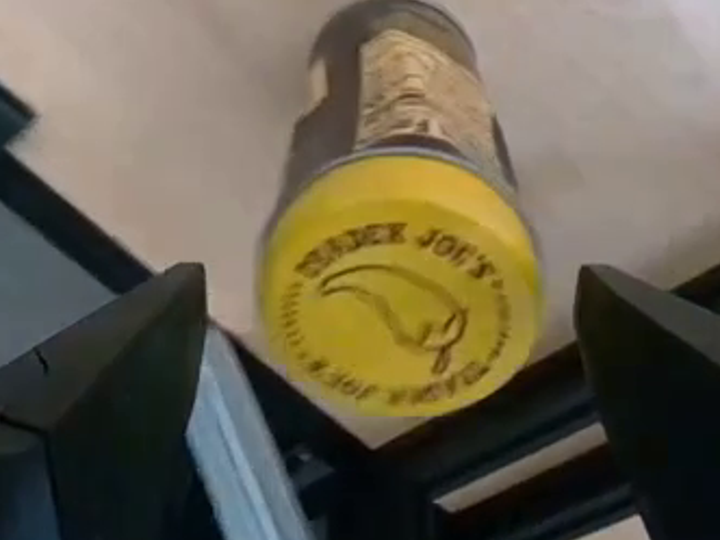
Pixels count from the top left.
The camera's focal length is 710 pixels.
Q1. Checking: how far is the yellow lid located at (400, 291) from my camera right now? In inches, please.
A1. 4.5 inches.

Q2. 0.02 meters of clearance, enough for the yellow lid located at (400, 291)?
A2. No.

